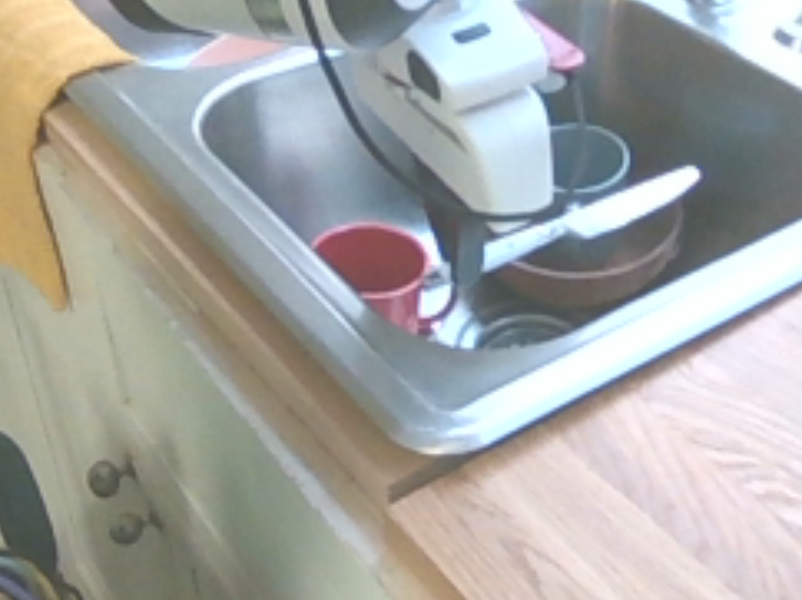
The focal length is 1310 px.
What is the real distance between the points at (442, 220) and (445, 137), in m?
0.102
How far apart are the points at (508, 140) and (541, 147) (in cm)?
2.2
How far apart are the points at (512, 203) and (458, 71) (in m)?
0.082
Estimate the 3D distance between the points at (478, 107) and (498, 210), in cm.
5.9
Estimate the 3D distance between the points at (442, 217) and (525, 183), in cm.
12.3
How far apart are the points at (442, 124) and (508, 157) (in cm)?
6.3
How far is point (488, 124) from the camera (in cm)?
70.1
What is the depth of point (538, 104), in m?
0.713
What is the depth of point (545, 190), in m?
0.732
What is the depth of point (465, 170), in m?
0.742
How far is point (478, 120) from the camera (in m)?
0.700
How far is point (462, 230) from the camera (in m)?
0.827
